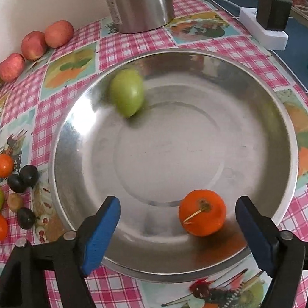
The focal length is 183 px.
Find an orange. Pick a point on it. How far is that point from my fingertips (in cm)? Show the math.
Where the fingertips would meet: pixel (178, 201), depth ≈ 12.9 cm
Orange: pixel (202, 212), depth ≈ 12.1 cm
Ahead = object depth − fingertip depth = 12.1 − 12.9 = -0.8 cm
Right of the fingertips ≈ 1.7 cm
Down from the fingertips ≈ 0.7 cm
Total distance = √(ahead² + right² + down²) = √((-0.8)² + 1.7² + 0.7²) = 2.0 cm
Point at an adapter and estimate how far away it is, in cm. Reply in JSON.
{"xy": [270, 17], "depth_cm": 19.3}
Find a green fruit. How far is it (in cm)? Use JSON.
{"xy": [127, 92], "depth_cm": 18.0}
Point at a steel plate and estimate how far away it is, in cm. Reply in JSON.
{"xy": [171, 148], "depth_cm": 17.9}
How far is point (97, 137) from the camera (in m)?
0.19
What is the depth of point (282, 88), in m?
0.20
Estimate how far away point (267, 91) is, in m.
0.16
